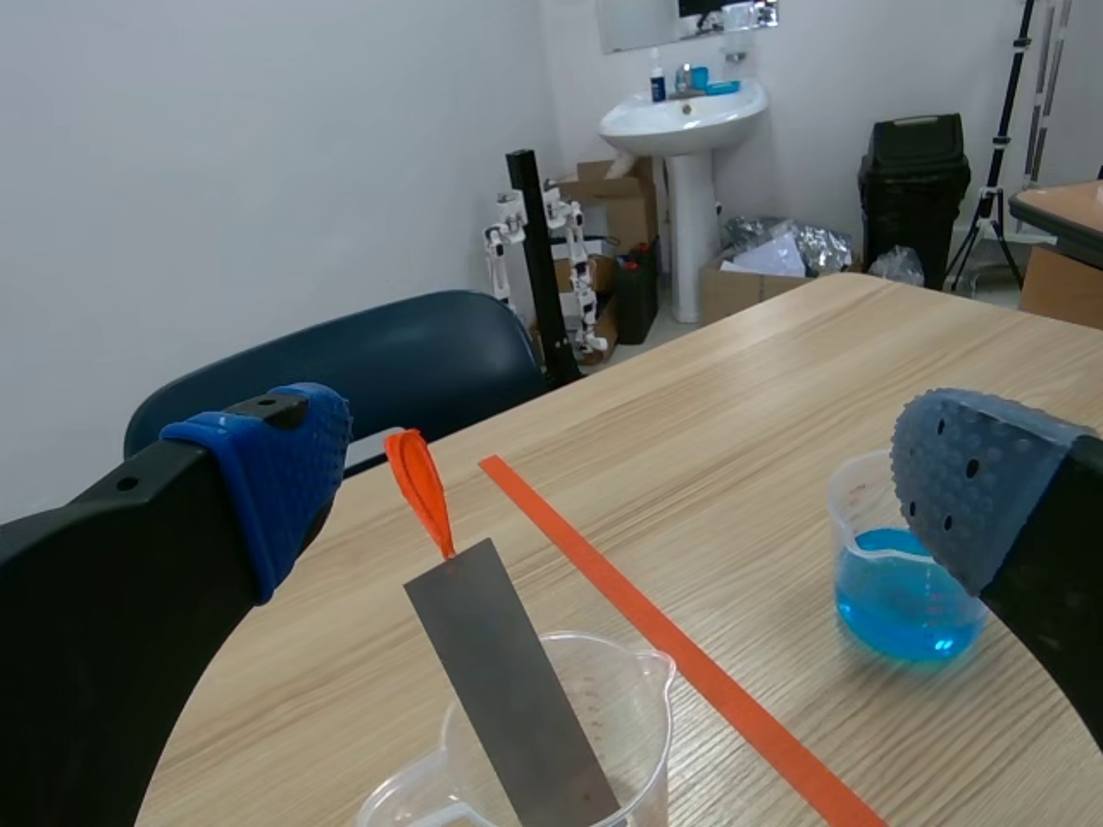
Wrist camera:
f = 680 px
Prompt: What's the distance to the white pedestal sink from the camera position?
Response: 2125 mm.

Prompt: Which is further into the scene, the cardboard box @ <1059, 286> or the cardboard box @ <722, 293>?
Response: The cardboard box @ <722, 293>.

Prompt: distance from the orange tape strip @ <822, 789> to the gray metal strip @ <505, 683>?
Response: 159 mm.

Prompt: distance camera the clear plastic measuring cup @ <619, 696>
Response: 295 mm.

